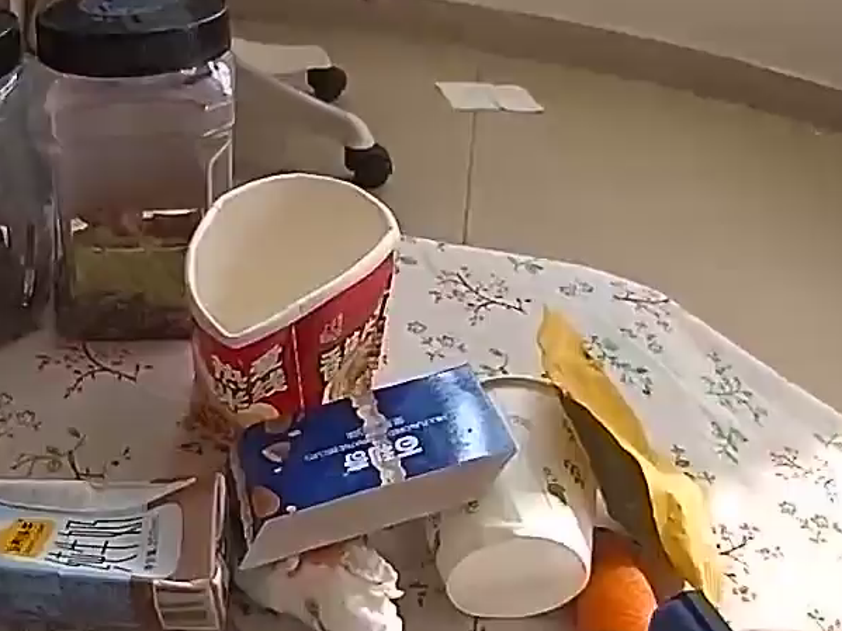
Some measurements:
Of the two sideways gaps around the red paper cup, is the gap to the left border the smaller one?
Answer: Yes
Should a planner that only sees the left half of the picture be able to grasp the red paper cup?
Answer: Yes
